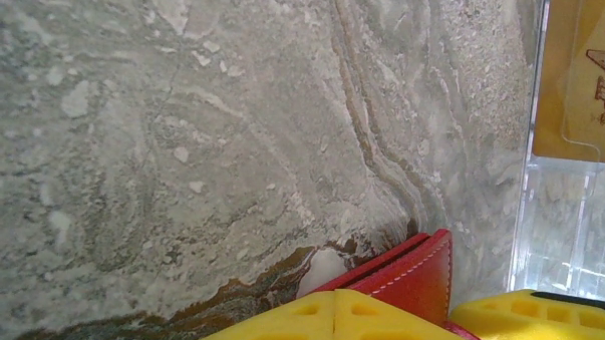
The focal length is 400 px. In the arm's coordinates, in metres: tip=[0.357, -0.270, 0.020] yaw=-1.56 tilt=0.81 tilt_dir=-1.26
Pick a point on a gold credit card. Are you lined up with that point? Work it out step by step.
Gold credit card: at (591, 54)
Going straight down, the gripper lands at: (304, 296)
Error right in the picture ≈ 0.151 m
Error up in the picture ≈ 0.063 m
Picture right, in the arm's axes = (cos(yaw), sin(yaw)) = (cos(-1.56), sin(-1.56)) = (0.011, -1.000)
Picture up, in the arm's axes = (-sin(yaw), cos(yaw)) = (1.000, 0.011)
Move = error right * picture right + error up * picture up = 0.151 * (0.011, -1.000) + 0.063 * (1.000, 0.011) = (0.065, -0.150) m
New position = tip + move = (0.357, -0.270) + (0.065, -0.150) = (0.422, -0.420) m
Distance to move = sqrt(0.065^2 + (-0.150)^2) = 0.163 m
Lined up (within 0.02 m)? 0.163 >= 0.02, so no
